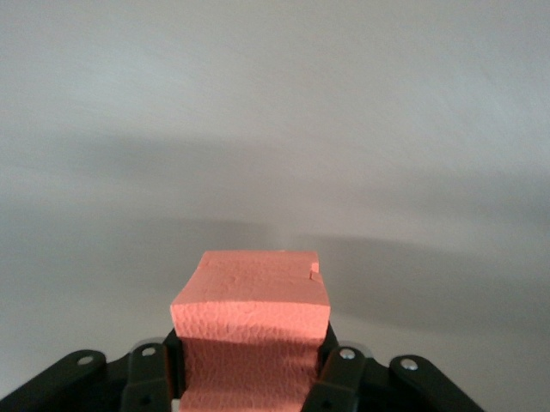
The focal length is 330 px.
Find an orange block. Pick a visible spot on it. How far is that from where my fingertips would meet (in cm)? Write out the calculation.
Where the fingertips would meet: pixel (256, 335), depth ≈ 16.4 cm
Orange block: pixel (251, 312), depth ≈ 11.6 cm
Ahead = object depth - fingertip depth = 11.6 - 16.4 = -4.8 cm
Right of the fingertips ≈ 0.1 cm
Down from the fingertips ≈ -2.6 cm
Total distance = sqrt(ahead^2 + right^2 + down^2) = sqrt((-4.8)^2 + 0.1^2 + (-2.6)^2) = 5.5 cm
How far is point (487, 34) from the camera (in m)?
0.21
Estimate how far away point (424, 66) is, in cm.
21.9
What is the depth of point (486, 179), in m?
0.23
